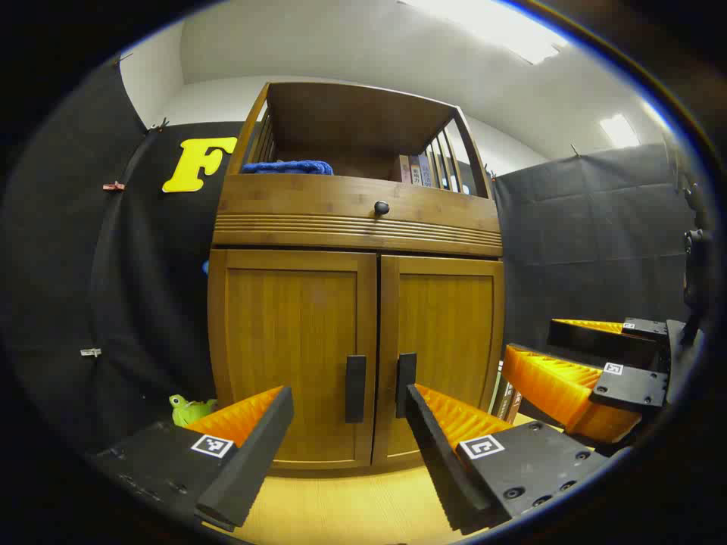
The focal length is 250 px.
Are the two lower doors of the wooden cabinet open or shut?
Both lower doors are shut.
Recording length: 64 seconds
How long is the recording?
The recording is 64 seconds long.
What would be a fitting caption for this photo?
A robot gripper faces a wooden cabinet in a space lined with black curtains.
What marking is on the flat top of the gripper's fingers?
Black-and-white square tags
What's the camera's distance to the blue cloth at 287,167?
Roughly 44 cm
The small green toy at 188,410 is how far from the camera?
Roughly 36 cm
